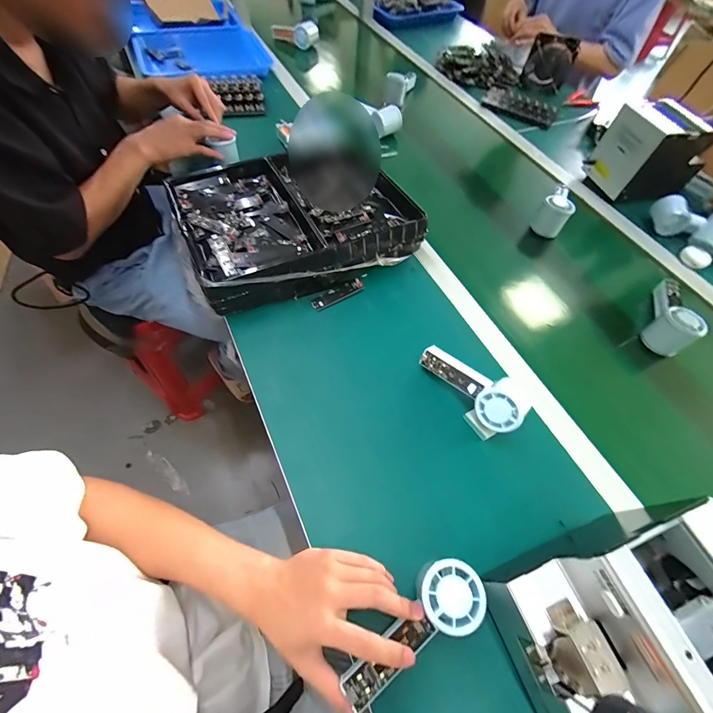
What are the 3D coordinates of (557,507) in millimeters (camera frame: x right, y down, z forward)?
(244, 184, 423)

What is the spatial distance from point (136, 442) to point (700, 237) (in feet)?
5.112

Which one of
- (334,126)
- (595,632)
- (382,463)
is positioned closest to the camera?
(595,632)

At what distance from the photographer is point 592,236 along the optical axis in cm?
84.2

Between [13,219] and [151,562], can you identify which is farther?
[13,219]

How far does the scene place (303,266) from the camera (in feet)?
1.710

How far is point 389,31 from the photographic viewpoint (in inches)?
52.09

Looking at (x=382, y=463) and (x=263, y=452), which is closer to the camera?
(x=382, y=463)

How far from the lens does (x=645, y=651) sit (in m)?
0.253

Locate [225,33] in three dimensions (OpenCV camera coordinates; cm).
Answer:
(-37.0, -91.0, 98.2)

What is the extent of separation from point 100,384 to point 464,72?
5.125ft

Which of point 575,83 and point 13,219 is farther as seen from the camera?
point 575,83

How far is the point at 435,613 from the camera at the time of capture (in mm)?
316

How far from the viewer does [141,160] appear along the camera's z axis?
639 millimetres

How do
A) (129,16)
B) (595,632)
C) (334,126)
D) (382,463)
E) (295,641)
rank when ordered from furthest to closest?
(129,16) > (334,126) > (382,463) > (295,641) > (595,632)

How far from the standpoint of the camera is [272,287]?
52.3 cm

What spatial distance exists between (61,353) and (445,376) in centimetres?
144.5

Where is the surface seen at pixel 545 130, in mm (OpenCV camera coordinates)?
(494, -590, 909)

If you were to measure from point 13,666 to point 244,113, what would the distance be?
1.012 m

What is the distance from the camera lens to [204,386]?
1.200 metres

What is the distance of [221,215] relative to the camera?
58.2cm

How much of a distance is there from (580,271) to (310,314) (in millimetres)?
856

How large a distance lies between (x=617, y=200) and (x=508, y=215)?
2.907 ft
